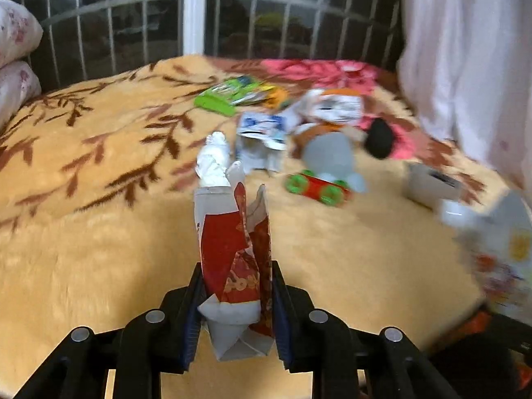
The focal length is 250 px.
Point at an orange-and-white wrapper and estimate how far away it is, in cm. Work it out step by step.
Location: (232, 231)
Edges: (201, 262), (270, 259)
Apparent span = sqrt((270 - 201)**2 + (262 - 259)**2) = 69 px
True span ~ 2.5 cm
Distance = focal length * true span / apparent span = 250 * 2.5 / 69 = 9.1 cm
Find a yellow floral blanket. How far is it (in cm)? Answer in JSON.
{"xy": [69, 227], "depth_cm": 19.4}
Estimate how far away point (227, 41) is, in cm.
65.6
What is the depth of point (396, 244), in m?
0.197
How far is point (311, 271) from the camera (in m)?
0.176
